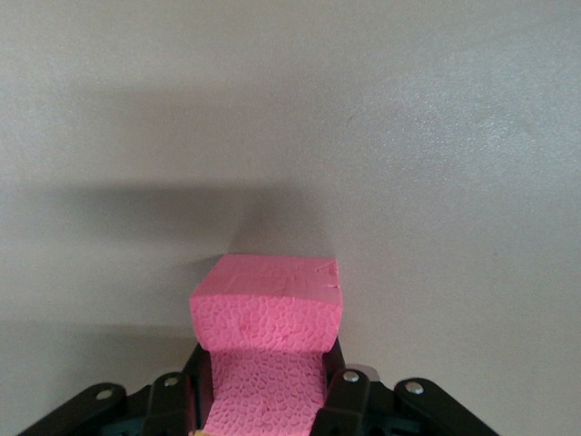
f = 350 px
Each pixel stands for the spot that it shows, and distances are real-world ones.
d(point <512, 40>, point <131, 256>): 222 mm
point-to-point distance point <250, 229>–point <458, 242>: 109 mm
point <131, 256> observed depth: 193 mm
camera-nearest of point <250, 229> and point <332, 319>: Point <332, 319>
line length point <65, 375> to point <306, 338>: 168 mm
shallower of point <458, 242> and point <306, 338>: Point <306, 338>
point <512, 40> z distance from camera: 164 mm
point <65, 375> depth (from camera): 210 mm
